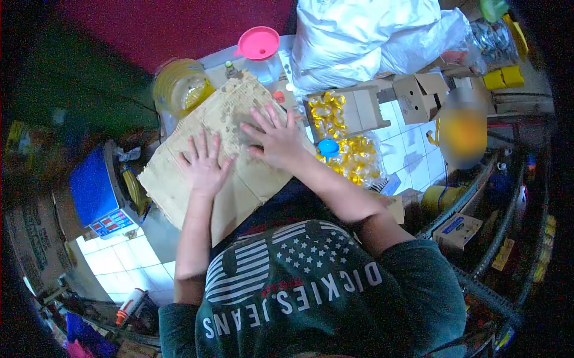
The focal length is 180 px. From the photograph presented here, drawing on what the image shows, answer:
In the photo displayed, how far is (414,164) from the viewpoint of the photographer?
935 millimetres

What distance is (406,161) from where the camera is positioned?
924mm

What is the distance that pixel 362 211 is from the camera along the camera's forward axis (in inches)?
11.93

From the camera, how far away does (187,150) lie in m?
0.400

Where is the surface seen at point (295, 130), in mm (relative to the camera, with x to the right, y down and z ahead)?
(32, -97, 403)

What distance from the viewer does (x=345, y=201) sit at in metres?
0.315

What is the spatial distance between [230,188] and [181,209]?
13.9cm

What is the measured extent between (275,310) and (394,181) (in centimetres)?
101.4

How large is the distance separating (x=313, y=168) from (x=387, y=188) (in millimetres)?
781

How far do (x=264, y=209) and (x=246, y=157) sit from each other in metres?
0.129

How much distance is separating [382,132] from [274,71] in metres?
0.683

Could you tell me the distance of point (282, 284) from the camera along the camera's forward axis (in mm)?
182

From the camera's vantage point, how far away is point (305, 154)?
0.369m

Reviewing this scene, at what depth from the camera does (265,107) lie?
15.89 inches

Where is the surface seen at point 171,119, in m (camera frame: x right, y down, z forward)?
(-0.474, -0.234, 0.668)

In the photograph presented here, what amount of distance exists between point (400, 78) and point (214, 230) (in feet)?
3.717

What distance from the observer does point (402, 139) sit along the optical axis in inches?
35.73

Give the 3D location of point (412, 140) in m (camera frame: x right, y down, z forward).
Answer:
(0.822, -0.208, 0.911)
